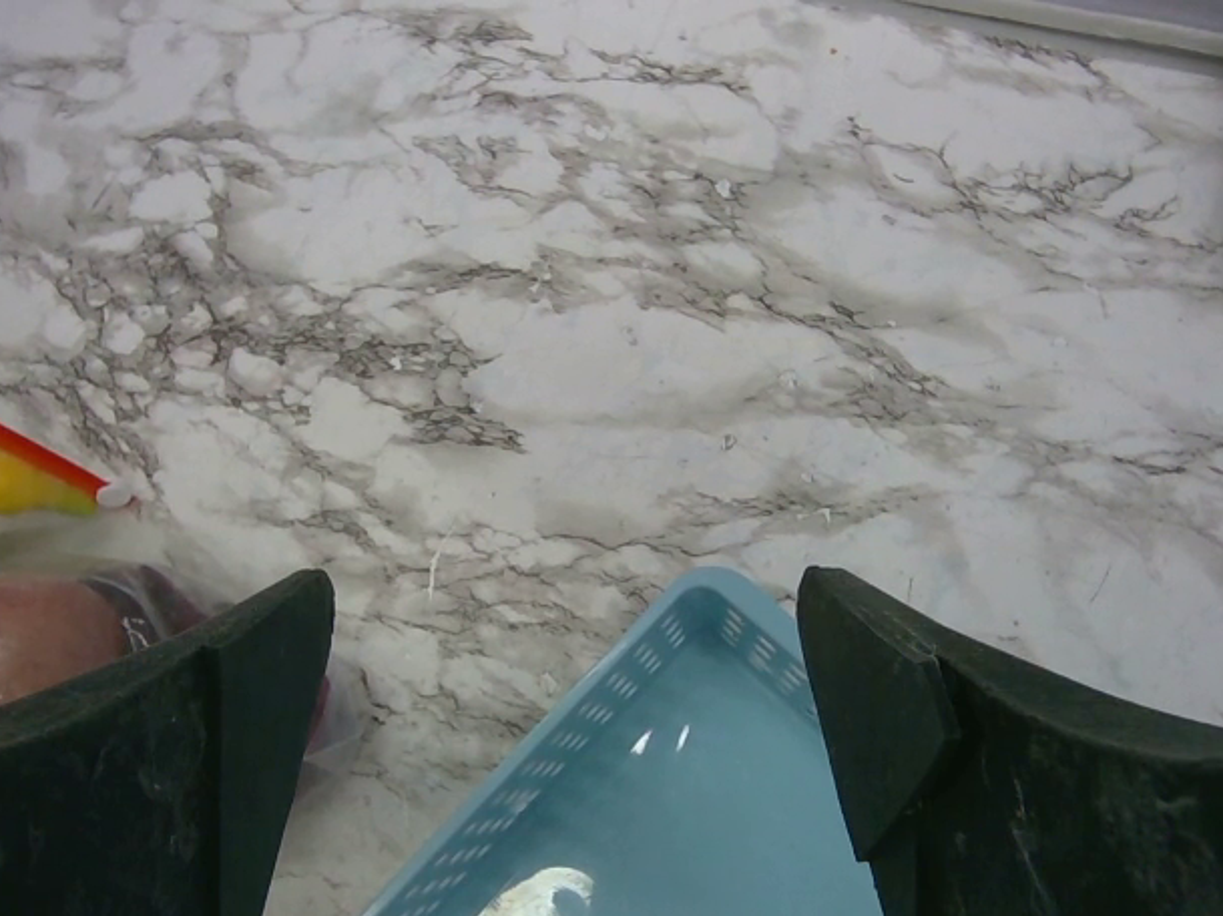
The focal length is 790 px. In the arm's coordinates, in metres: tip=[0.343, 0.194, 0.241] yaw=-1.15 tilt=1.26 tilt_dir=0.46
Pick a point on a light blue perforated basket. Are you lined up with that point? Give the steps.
Light blue perforated basket: at (673, 784)
Going straight down, the gripper lands at: (648, 703)
Gap right in the picture ≈ 0.009 m
Gap up in the picture ≈ -0.034 m
Picture right, in the arm's axes = (cos(yaw), sin(yaw)) = (cos(-1.15), sin(-1.15)) = (0.408, -0.913)
Picture up, in the arm's axes = (-sin(yaw), cos(yaw)) = (0.913, 0.408)
Move = gap right · picture right + gap up · picture up = 0.009 · (0.408, -0.913) + (-0.034) · (0.913, 0.408) = (-0.027, -0.022) m
New position = tip + move = (0.343, 0.194) + (-0.027, -0.022) = (0.316, 0.172) m
Distance to move = √((-0.027)² + (-0.022)²) = 0.035 m
Lined up (within 0.02 m)? 0.035 ≥ 0.02, so no
